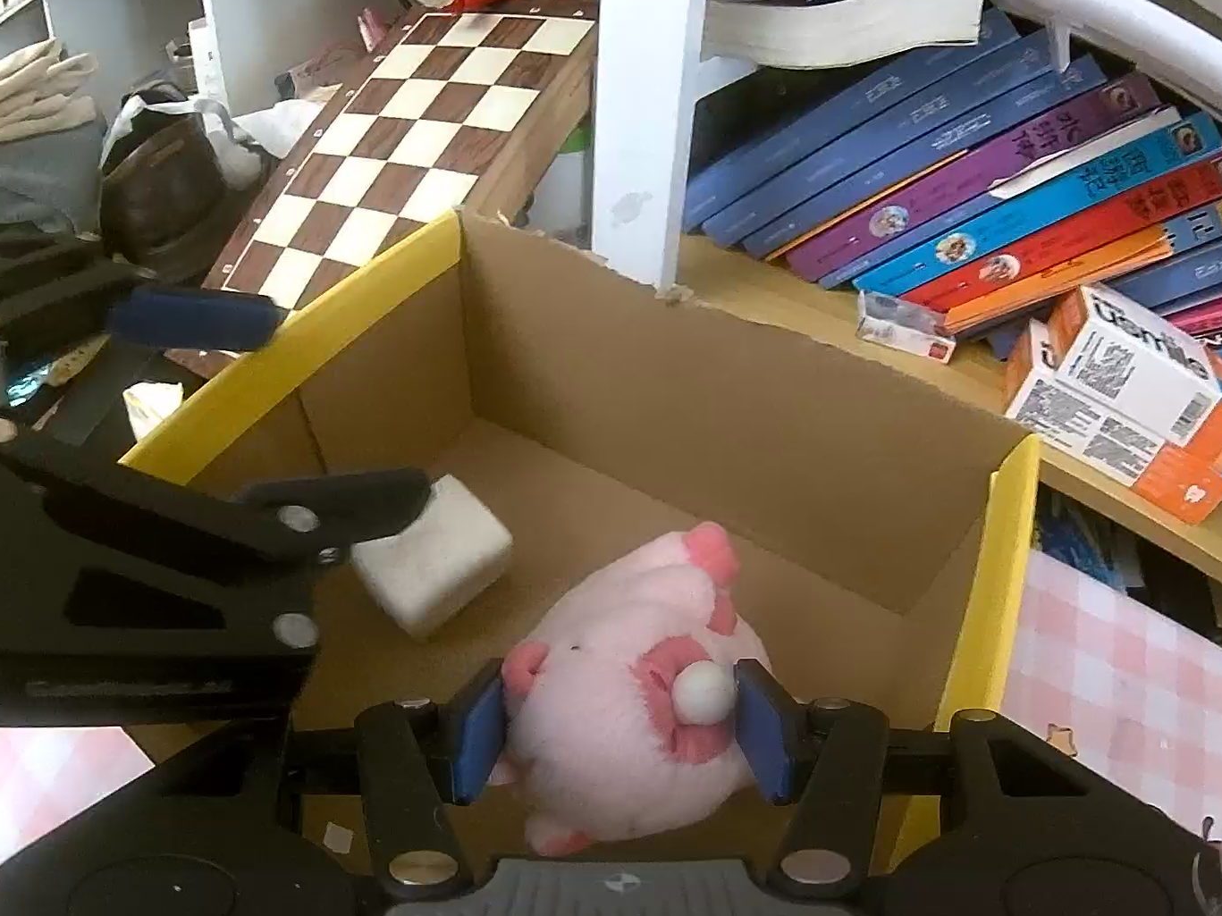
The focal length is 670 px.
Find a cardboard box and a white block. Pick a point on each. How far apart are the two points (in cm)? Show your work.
Cardboard box: pixel (730, 421), depth ≈ 25.5 cm
White block: pixel (435, 555), depth ≈ 25.0 cm
Difference in the image plane ≈ 12.5 cm
Depth difference = 25.5 − 25.0 = 0.5 cm
Total distance = √(difference in the image plane² + depth difference²) = √(12.5² + 0.5²) = 12.5 cm
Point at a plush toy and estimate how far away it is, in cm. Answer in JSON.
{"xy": [632, 725], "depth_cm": 12.0}
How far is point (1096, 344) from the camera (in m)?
0.25
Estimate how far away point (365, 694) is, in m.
0.25
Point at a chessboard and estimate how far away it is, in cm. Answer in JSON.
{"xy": [400, 135], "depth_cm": 30.5}
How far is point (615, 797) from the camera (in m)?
0.12
